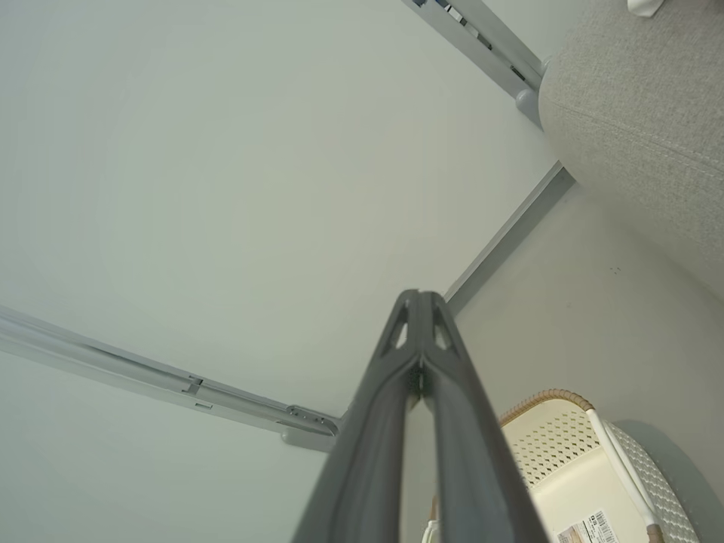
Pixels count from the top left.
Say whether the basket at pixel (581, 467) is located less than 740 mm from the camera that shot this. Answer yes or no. yes
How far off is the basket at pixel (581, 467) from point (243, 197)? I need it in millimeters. About 729 mm.
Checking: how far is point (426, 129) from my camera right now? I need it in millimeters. I'd say 671 mm.
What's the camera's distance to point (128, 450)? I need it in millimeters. 709 mm.
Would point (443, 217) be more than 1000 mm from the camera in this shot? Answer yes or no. no
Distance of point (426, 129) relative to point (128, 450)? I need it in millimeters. ~799 mm
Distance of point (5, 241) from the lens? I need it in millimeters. That's 700 mm.
